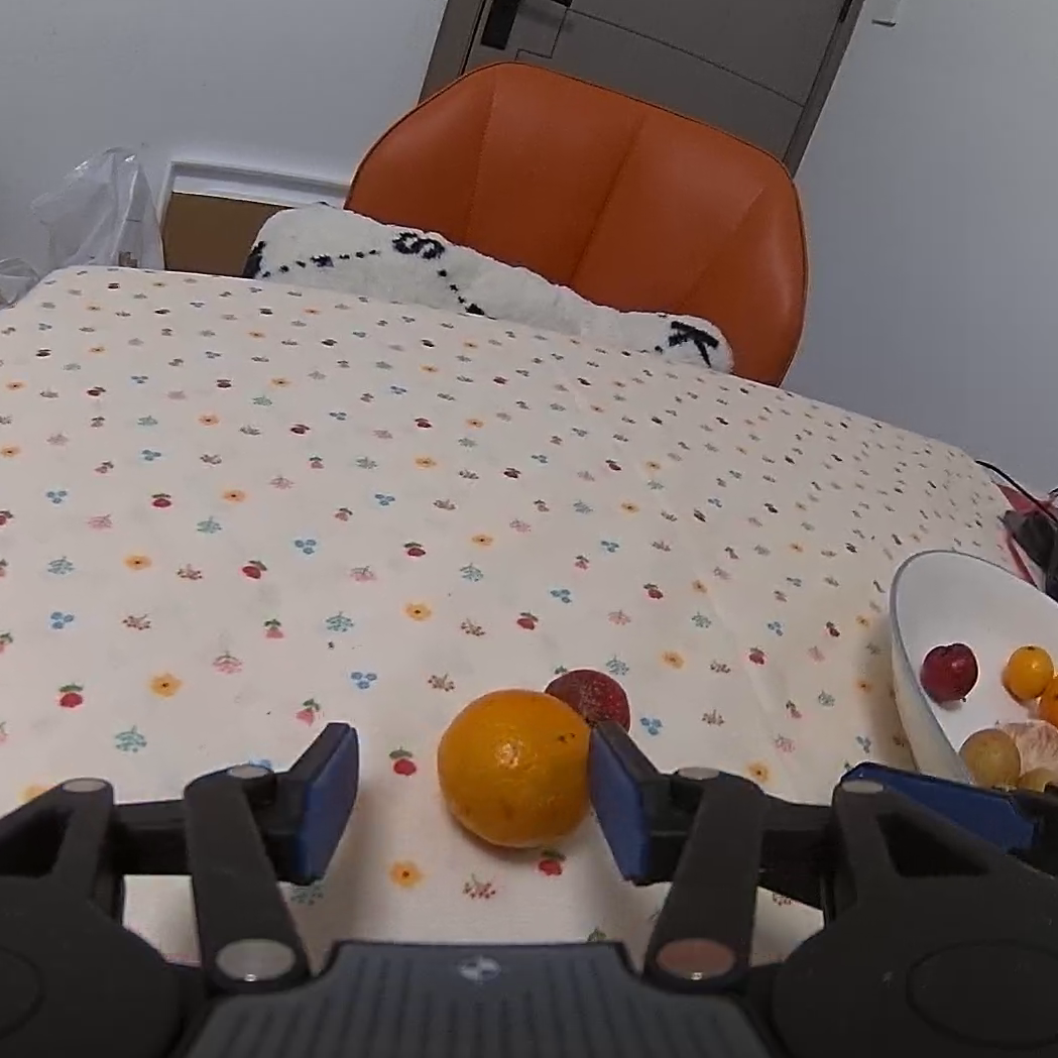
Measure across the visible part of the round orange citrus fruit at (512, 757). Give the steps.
True size ~ 3.7 cm
Opposite edges: (510, 846), (515, 689)
Size in the image = sqrt((515 - 510)**2 + (846 - 689)**2) = 157 px
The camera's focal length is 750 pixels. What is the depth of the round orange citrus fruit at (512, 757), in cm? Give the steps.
Distance = focal length * true size / size in the image = 750 * 3.7 / 157 = 17.7 cm
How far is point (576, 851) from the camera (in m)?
0.184
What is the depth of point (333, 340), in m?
0.371
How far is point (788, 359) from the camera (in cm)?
66.2
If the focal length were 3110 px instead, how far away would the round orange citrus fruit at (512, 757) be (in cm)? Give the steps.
Distance = focal length * true size / size in the image = 3110 * 3.7 / 157 = 73.3 cm
